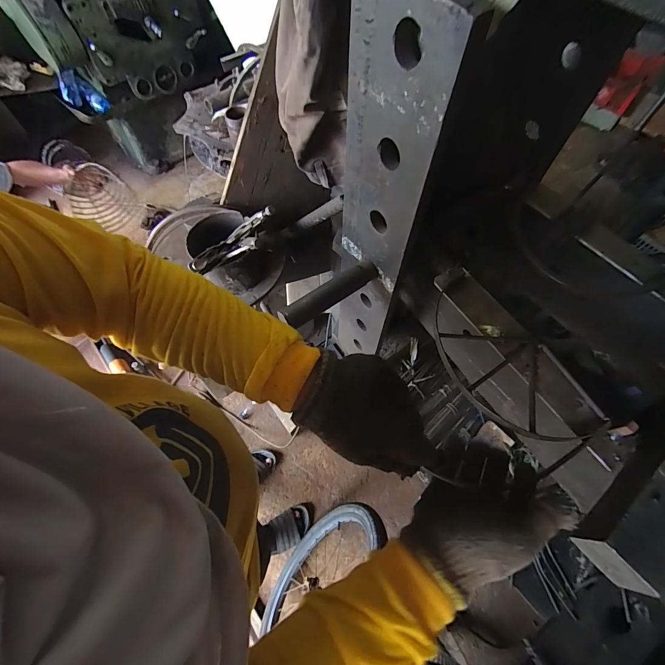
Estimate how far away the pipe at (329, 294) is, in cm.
49.5
